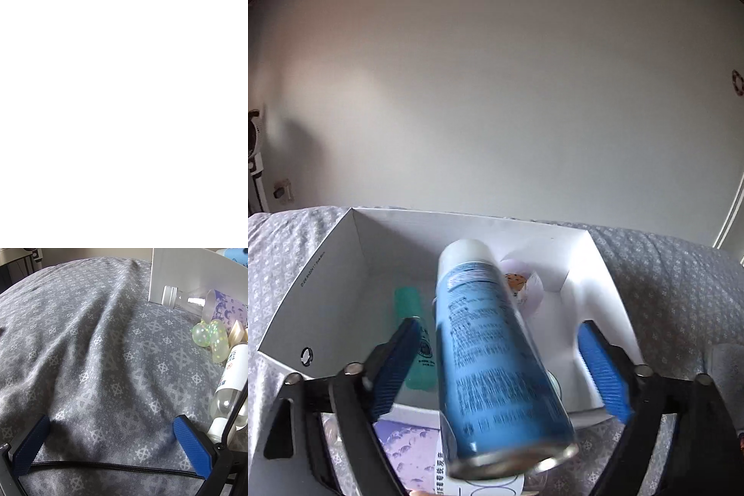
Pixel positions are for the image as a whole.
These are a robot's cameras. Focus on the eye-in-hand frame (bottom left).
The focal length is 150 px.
Length of the straight line joining the purple cup located at (228,308) and the grey patterned cover located at (76,357)?
200 millimeters
Please tell me the depth of the surface at (0,356) as seen from the camera.
142 millimeters
Compute the depth of the surface at (65,482) in camera coordinates.
81 millimeters
So how far away from us is the speckled green toy located at (209,335) in this picture?
150 millimeters
camera to the grey patterned cover located at (76,357) distance pls
149 millimeters
Estimate the camera's range to the surface at (104,376).
138 millimeters
Checking: how far is the purple cup located at (228,308) from my camera right now?
148 millimeters
Estimate the camera's range to the surface at (2,297).
325 millimeters
